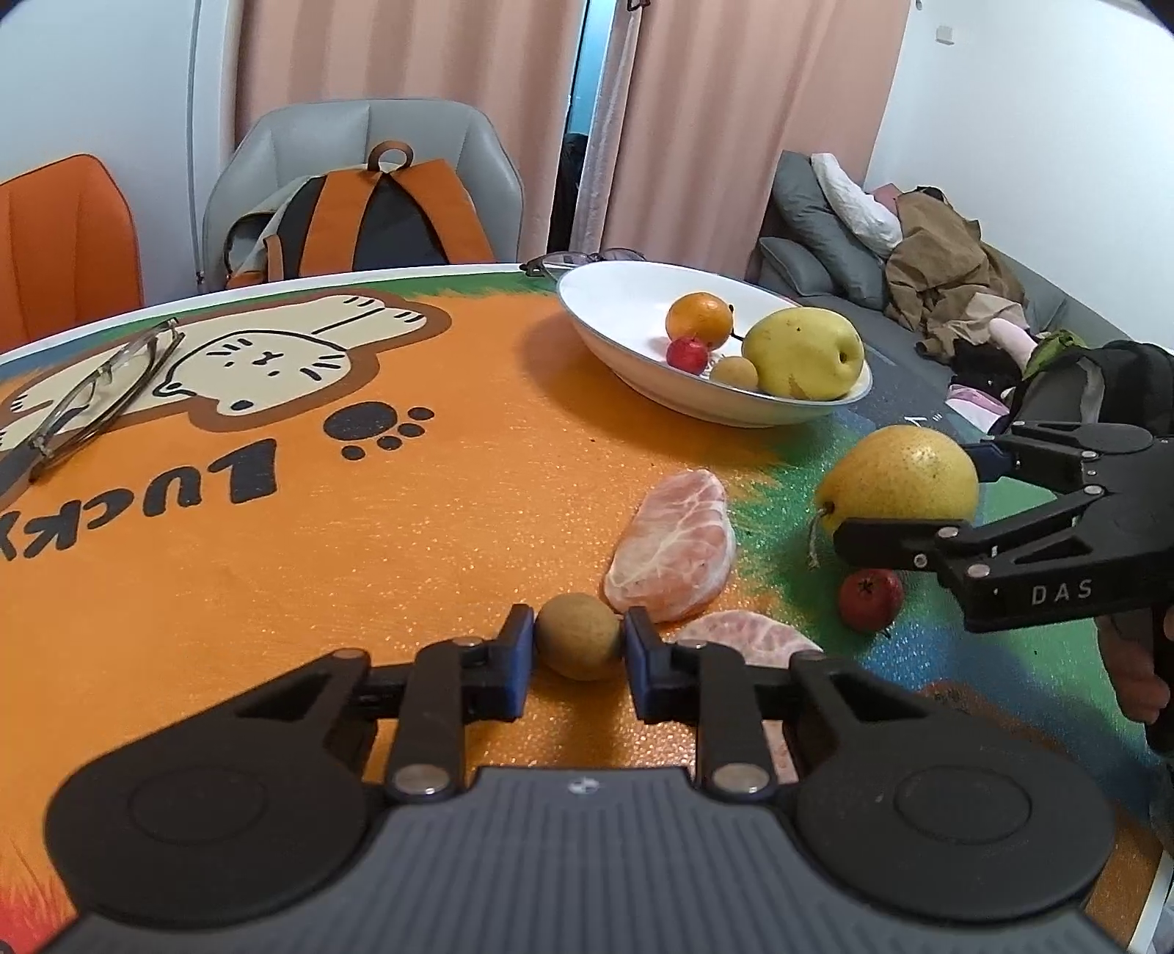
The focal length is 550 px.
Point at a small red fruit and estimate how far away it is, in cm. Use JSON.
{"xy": [870, 601], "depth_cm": 17.8}
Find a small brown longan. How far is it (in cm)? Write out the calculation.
Position in the image: (577, 627)
Edges: (578, 593), (578, 680)
Span in pixels = 680 - 593 = 87 px
Physical span ≈ 2.4 cm
Distance = focal length × physical span / span in pixels = 550 × 2.4 / 87 = 15.2 cm
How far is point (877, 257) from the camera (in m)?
1.736
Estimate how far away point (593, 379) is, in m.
0.307
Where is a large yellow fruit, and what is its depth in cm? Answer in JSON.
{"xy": [805, 352], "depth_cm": 27.2}
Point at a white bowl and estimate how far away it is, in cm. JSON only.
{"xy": [617, 303], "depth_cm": 35.3}
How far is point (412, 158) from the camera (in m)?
0.612
